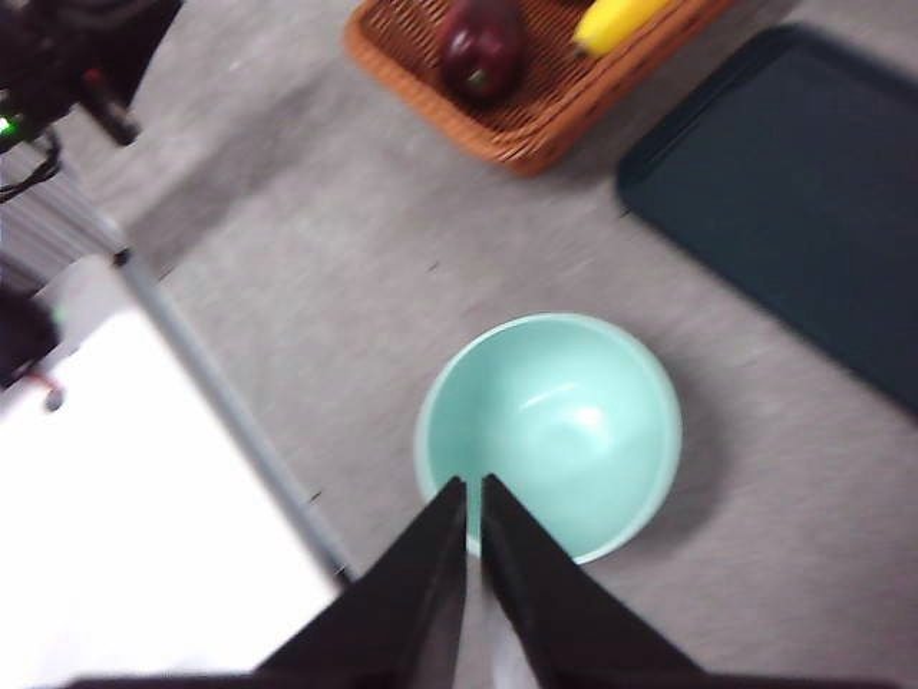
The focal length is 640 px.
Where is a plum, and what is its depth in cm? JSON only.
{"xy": [479, 43], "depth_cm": 40.2}
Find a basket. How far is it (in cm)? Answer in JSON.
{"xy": [547, 141], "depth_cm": 36.1}
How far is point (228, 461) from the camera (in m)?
0.403
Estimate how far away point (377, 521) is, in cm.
36.1
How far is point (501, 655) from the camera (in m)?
0.101
